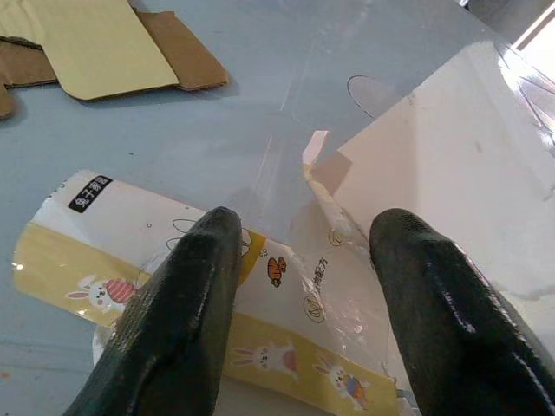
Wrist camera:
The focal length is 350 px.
Operator: Is the surface at x=277, y=195 nearer to the point the photo was taken from than the surface at x=228, y=332?
Robot: No.
Operator: distance from camera to the surface at x=57, y=261? [centimeters] Leave out the unit.
Robot: 9.0
Operator: What is the depth value of the surface at x=69, y=275? [centimeters] Leave out the unit.
Robot: 8.9
Operator: Find the depth of the surface at x=443, y=101. [centimeters] Leave out the unit.
Robot: 12.8
